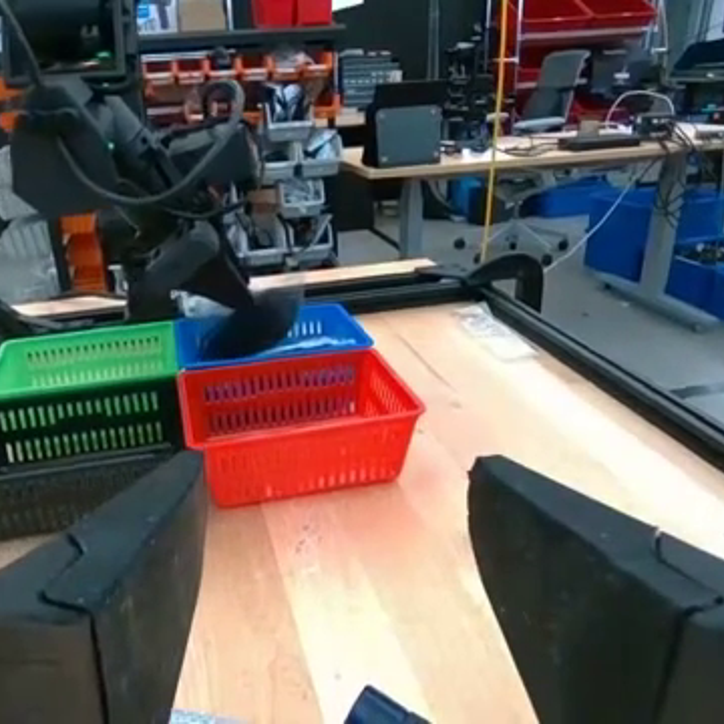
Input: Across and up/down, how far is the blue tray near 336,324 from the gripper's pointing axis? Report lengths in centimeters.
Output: In gripper coordinates, pointing the fingers straight at the blue tray near 336,324 calls for a shift of 4.3 centimeters right and 10.4 centimeters down.
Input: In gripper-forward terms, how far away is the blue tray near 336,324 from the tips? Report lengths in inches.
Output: About 17.0 inches along the axis.
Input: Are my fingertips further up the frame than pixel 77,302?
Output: No.
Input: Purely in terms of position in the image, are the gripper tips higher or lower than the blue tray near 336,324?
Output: The gripper tips are lower in the image.
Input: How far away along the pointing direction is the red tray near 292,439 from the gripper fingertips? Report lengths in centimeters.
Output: It's 25.9 centimeters.
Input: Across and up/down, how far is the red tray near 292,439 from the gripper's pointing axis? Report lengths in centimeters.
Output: The alignment correction needed for the red tray near 292,439 in gripper coordinates is 0.1 centimeters right and 12.4 centimeters down.
